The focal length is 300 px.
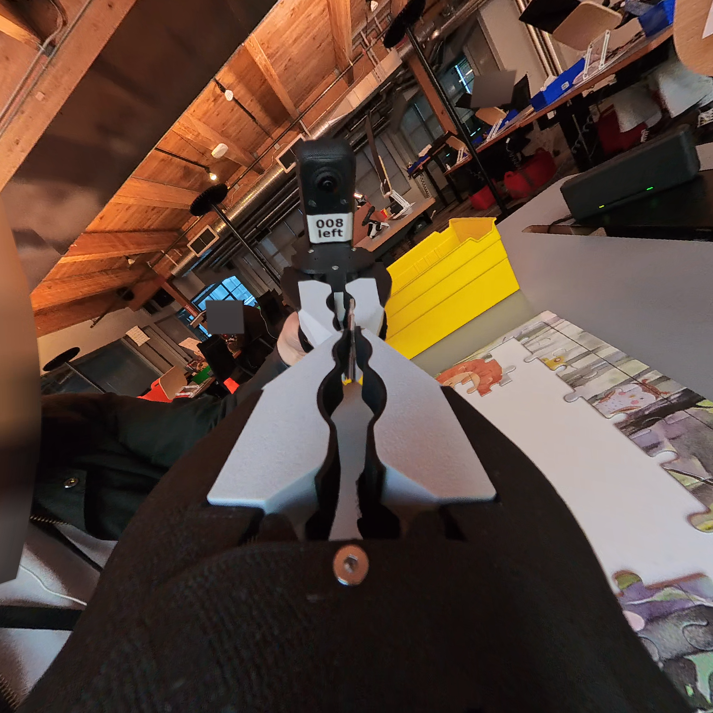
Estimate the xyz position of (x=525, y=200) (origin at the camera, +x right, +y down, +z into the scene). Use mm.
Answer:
(1908, -1761, 3374)

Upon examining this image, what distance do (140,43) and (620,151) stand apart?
12.804 ft

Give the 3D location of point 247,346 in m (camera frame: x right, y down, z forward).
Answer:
(-1.223, -0.115, 3.357)

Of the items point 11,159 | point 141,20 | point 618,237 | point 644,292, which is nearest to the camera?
point 644,292

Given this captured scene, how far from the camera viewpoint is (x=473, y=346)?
0.373 meters

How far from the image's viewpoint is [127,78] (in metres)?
2.366

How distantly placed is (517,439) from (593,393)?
0.062 m

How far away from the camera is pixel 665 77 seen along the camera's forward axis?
168.4 centimetres

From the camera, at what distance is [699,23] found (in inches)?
7.97

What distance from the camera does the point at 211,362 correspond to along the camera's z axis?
244.8 centimetres

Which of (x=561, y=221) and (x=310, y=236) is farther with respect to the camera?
(x=561, y=221)

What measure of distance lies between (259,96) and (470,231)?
6.022 meters

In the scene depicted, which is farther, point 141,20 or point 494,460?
point 141,20

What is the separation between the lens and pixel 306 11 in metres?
3.914

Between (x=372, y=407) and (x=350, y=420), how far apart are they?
33.2 cm

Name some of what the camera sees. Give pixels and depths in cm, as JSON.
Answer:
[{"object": "black box", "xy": [632, 173], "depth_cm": 37.1}]

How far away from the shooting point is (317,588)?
0.156 feet

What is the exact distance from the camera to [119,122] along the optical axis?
8.421 feet
